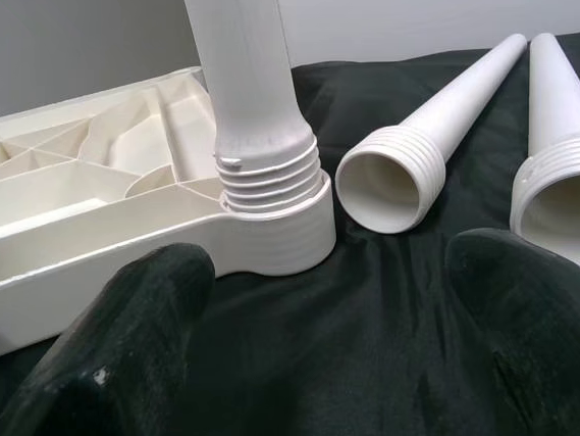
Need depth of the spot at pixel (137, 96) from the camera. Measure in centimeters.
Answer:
~40.6 cm.
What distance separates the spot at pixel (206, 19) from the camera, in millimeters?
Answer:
~151 mm.
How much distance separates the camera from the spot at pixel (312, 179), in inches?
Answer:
~7.0 in.
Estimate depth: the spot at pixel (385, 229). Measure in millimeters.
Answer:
~206 mm.
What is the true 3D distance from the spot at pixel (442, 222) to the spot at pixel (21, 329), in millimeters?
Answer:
~198 mm.
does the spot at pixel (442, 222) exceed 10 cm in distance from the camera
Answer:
Yes.
